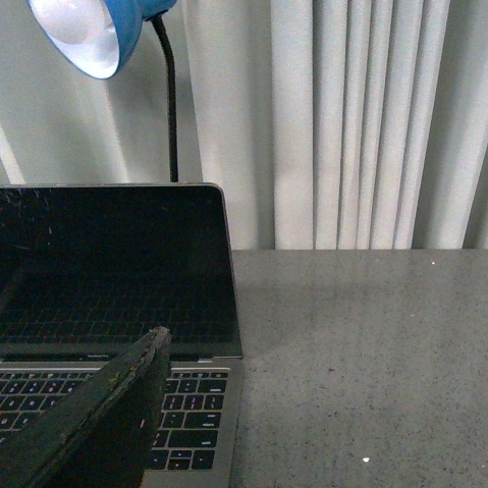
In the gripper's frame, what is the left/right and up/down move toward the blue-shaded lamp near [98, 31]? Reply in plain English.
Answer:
18.6 cm to the left and 5.8 cm up in the gripper's own frame.
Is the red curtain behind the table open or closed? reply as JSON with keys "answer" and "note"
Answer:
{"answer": null, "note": "The curtain behind the table is white or pale grey, not red, and it hangs across the background."}
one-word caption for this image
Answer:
Workspace
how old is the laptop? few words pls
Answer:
Can't tell from the photo.
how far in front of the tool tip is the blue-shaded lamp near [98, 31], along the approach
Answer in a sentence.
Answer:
It's 33.2 cm.
